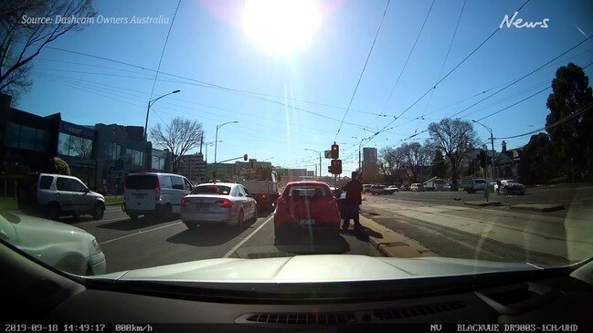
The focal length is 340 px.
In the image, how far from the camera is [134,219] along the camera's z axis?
47.5 feet

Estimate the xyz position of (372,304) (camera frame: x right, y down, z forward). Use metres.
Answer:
(0.50, 0.90, 2.26)

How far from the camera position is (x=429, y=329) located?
2.06 metres

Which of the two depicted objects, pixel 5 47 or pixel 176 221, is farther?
pixel 176 221

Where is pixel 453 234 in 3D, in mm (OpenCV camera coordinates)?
(4439, 1910, 9727)

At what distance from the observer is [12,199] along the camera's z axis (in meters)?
5.94

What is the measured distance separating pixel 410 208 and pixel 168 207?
46.4 ft

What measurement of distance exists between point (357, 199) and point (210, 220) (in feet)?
17.1

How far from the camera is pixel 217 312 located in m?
2.17

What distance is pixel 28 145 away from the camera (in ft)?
19.0

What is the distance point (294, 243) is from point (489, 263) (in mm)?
6083

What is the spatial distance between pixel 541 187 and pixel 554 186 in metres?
6.58

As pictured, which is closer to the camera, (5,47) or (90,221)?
(5,47)

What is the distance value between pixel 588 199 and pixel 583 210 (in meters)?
5.74

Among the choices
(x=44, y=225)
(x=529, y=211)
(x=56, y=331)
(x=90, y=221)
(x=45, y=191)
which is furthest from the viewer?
(x=529, y=211)

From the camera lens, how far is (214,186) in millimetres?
12359

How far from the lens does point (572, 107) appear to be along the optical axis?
652 centimetres

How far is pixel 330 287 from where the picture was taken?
2.30 m

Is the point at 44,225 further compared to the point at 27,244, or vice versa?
the point at 44,225

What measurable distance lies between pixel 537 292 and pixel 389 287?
121cm

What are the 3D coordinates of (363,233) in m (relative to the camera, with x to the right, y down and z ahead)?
(2.13, 2.13, 11.02)

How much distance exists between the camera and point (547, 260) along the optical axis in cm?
530

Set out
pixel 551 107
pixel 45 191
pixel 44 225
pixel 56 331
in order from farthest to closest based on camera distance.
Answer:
pixel 45 191 > pixel 551 107 > pixel 44 225 > pixel 56 331
